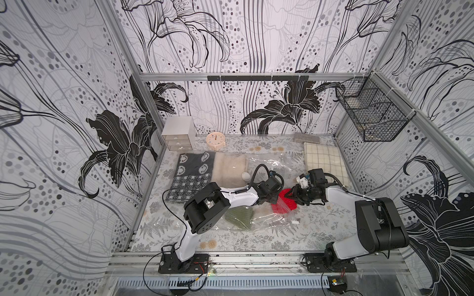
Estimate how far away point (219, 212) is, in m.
0.500
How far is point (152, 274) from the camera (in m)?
0.728
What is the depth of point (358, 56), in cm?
88.2
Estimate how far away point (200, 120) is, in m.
1.178
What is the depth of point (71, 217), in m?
0.595
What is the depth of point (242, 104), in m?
1.099
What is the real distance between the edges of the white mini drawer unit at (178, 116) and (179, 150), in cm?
21.5
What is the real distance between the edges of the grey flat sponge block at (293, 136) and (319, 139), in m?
0.170
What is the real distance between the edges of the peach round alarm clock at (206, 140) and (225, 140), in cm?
12.2
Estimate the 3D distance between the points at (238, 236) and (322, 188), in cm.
42.8
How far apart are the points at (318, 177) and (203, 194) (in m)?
0.493
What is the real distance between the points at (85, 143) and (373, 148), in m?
1.271
